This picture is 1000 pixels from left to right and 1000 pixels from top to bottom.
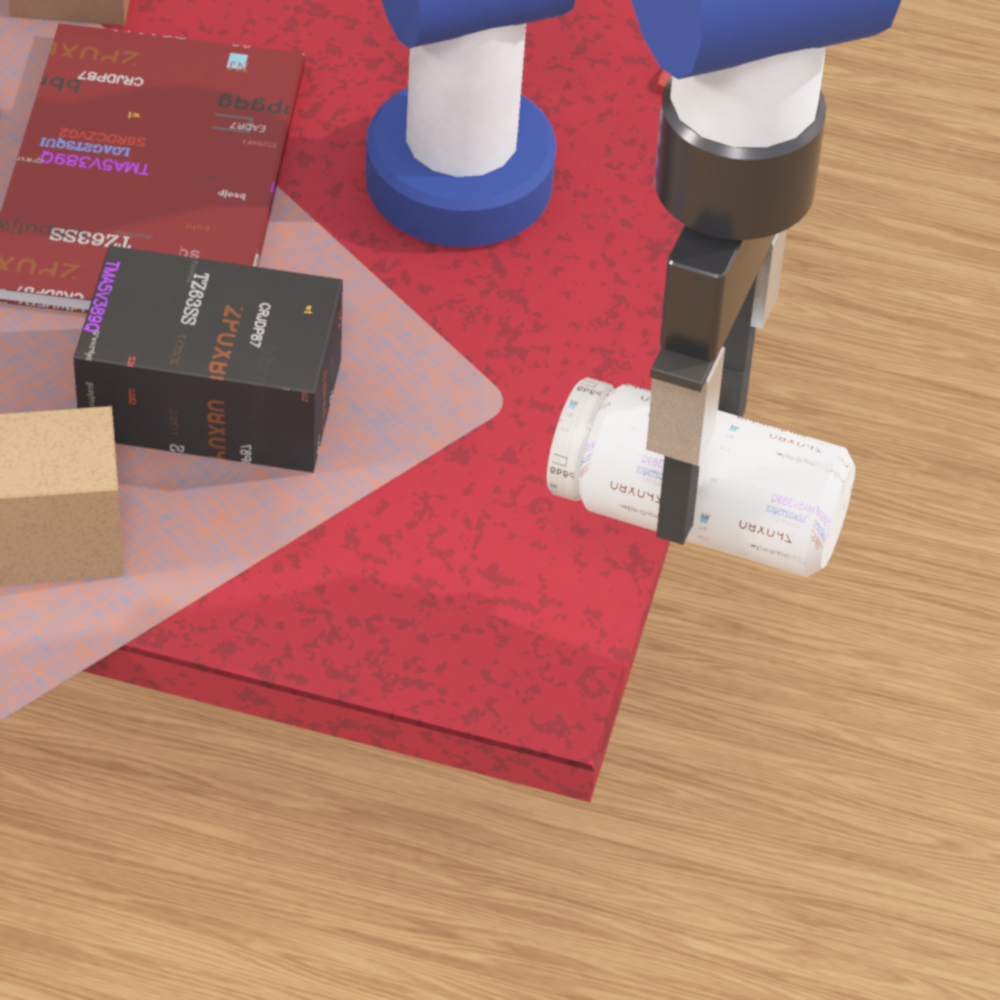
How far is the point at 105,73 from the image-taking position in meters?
1.69

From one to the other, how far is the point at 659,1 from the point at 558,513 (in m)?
0.40

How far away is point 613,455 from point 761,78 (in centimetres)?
24.2

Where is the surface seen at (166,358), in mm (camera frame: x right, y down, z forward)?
(-160, -68, 1493)

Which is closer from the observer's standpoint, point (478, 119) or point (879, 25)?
point (879, 25)

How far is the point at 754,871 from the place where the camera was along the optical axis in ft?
7.03

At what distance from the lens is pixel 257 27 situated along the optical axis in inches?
68.25

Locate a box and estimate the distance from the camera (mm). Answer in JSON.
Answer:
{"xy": [212, 357], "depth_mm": 1495}

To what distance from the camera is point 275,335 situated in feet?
4.94

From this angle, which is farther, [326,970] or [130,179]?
[326,970]

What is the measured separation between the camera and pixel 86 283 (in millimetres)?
1589

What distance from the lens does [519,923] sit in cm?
210.7

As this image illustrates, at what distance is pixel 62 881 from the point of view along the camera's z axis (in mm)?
2108

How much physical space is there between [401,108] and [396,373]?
16.0 centimetres

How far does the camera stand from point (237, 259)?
160.6cm

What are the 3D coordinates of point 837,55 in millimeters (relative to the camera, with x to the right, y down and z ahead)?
(289, -381, 2669)

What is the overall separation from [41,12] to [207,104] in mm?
121

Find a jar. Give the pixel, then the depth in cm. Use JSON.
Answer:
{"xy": [739, 479], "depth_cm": 137.0}

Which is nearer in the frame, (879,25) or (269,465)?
(879,25)
